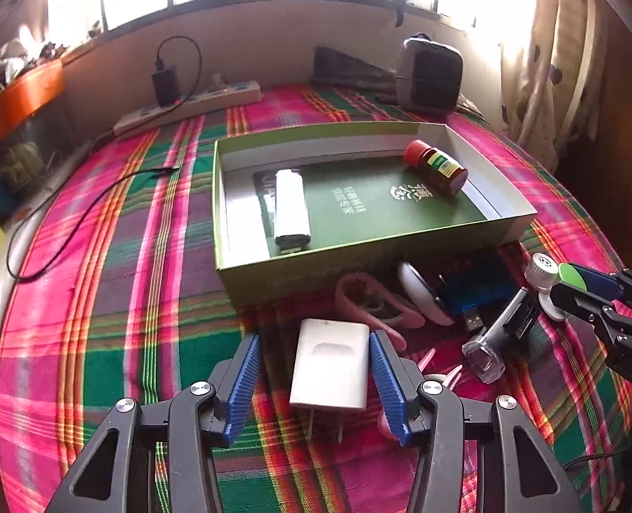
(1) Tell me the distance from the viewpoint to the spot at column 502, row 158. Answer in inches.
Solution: about 12 inches
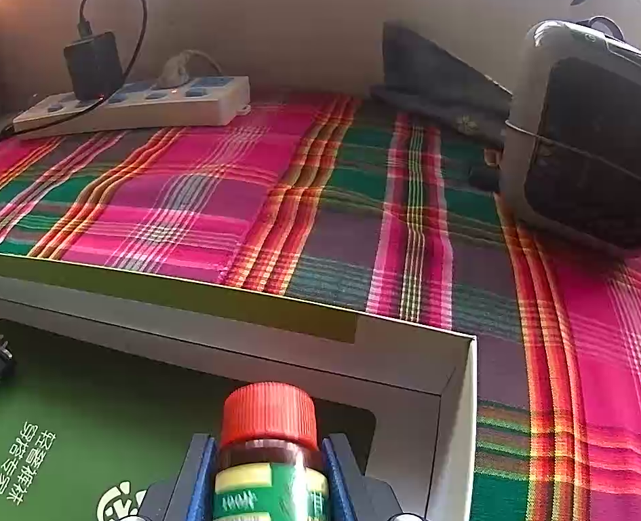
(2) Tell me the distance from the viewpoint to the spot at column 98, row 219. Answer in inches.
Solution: about 9 inches
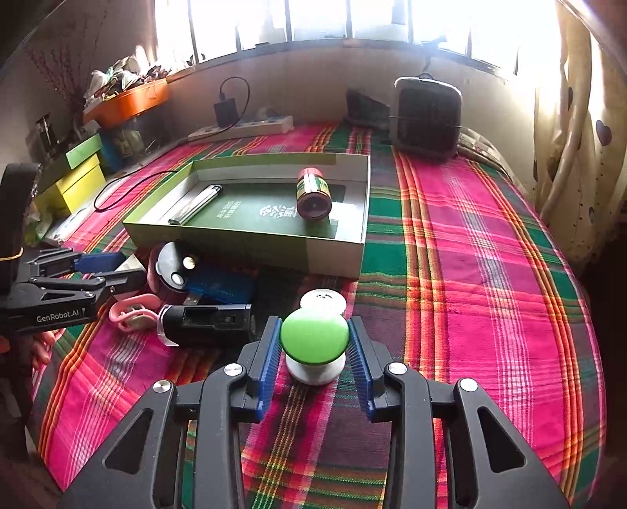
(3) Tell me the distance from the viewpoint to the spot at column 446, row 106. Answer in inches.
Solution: about 11 inches
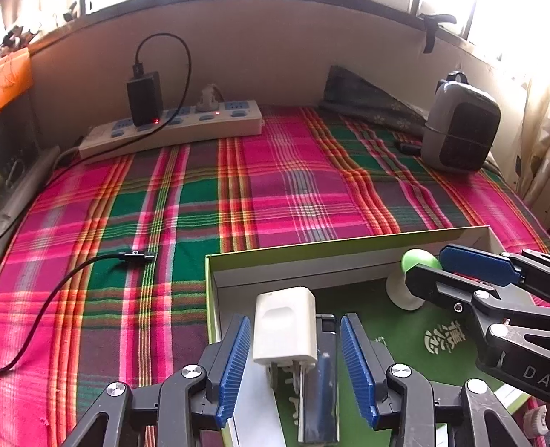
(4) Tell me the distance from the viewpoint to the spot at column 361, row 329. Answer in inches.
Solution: about 4 inches
